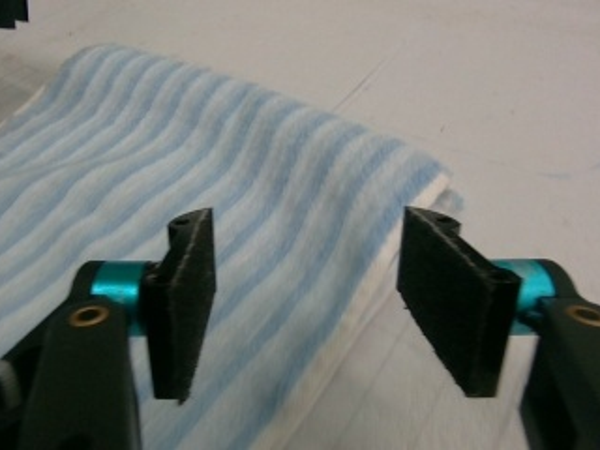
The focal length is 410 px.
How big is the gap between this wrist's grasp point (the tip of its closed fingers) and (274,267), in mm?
64

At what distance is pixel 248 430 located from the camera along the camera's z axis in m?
0.135

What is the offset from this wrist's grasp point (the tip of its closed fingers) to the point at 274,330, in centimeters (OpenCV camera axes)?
(-0.9, 3.4, 4.4)

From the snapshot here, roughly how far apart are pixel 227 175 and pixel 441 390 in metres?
0.139

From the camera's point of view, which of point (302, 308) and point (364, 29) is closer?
point (302, 308)

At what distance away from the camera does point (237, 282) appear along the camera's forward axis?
17.1cm

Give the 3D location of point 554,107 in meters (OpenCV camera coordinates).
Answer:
(0.135, -0.063, 0.229)

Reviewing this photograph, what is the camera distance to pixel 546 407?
0.065m

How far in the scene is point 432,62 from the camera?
26.5 centimetres

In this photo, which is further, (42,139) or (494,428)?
(42,139)

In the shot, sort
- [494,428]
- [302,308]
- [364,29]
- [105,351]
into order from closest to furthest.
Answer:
[105,351], [494,428], [302,308], [364,29]

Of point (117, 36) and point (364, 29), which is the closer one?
point (364, 29)

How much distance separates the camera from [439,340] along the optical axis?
81mm

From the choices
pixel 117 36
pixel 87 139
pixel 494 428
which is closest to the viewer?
pixel 494 428

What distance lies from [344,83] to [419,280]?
0.650 feet

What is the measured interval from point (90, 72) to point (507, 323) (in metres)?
0.307

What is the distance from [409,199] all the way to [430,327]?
10.2 centimetres

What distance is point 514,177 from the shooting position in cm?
19.9

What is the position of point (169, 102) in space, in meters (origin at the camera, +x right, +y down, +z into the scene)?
(-0.082, -0.077, 0.250)

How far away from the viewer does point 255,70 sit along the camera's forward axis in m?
0.278

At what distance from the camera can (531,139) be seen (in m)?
0.214

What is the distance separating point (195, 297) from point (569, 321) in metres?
0.067

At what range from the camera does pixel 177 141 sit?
23.5 cm

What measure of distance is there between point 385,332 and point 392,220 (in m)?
0.049

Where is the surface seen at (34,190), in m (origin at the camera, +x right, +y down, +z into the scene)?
(-0.149, -0.020, 0.217)

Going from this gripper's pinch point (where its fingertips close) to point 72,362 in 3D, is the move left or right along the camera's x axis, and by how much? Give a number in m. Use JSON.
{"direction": "left", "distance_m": 0.032}

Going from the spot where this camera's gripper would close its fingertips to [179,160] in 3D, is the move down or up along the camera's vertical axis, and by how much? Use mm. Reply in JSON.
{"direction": "up", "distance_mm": 43}
